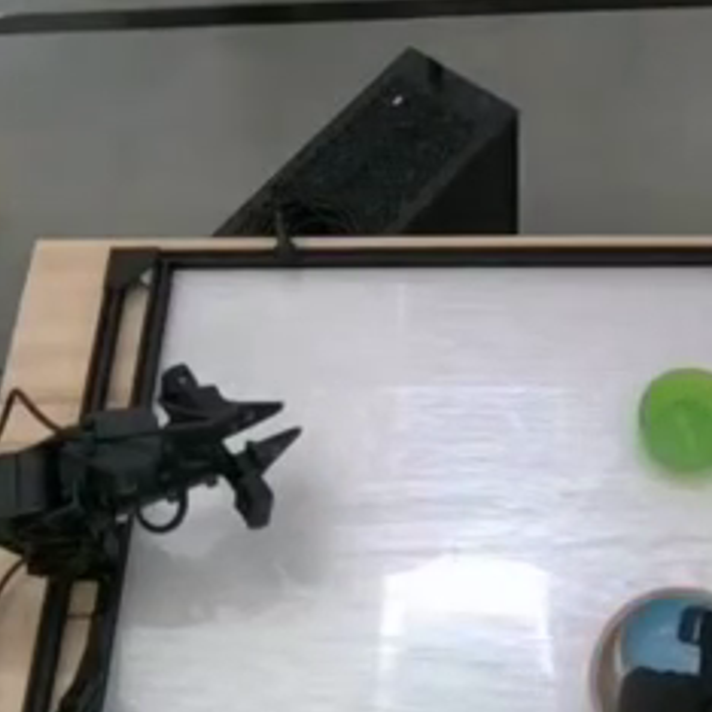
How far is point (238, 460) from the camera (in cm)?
94.0
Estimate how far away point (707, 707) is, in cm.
74.7
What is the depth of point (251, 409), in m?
0.995
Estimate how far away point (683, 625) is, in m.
0.808
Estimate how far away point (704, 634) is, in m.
0.804
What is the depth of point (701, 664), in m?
0.810
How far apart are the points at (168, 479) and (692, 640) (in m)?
0.499
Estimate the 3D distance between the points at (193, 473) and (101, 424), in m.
0.119
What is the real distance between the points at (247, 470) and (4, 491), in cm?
20.8
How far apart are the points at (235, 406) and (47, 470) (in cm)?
19.1
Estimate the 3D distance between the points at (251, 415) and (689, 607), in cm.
48.4
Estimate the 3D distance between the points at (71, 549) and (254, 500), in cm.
18.1
